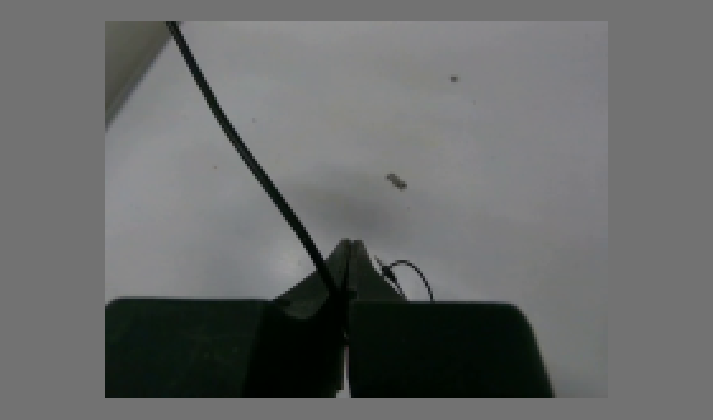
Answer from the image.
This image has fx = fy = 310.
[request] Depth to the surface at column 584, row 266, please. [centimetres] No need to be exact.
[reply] 30 cm
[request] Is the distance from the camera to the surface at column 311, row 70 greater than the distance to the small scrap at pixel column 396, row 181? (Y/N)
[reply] Y
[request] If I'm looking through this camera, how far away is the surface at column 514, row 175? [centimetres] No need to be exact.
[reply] 35 cm
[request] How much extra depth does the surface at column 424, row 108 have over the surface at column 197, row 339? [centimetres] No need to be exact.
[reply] 38 cm
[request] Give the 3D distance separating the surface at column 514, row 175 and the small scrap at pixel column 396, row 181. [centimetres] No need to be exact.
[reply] 13 cm
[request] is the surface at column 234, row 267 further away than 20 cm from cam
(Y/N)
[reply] Y
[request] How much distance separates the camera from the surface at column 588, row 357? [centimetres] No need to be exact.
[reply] 27 cm
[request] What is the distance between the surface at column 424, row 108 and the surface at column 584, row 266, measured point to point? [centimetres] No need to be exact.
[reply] 26 cm
